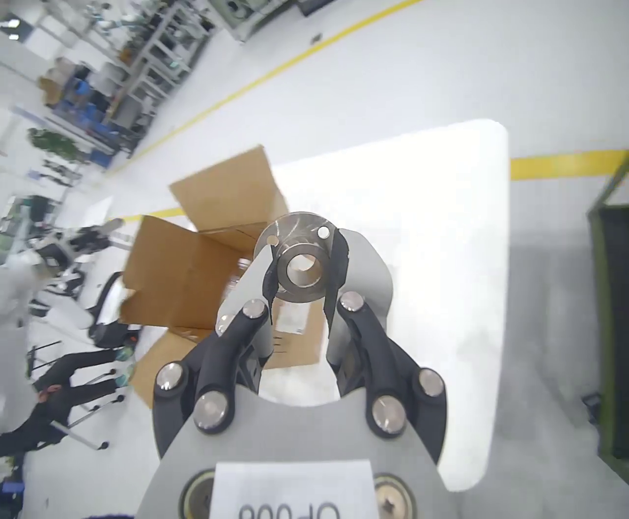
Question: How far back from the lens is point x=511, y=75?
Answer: about 0.969 m

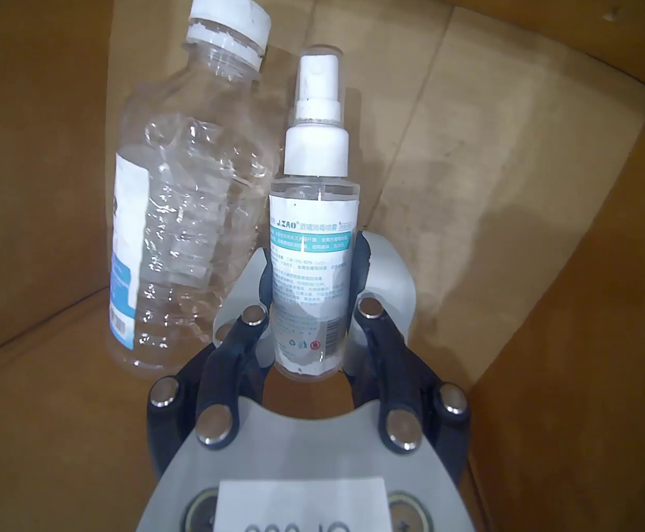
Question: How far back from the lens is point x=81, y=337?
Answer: about 0.146 m

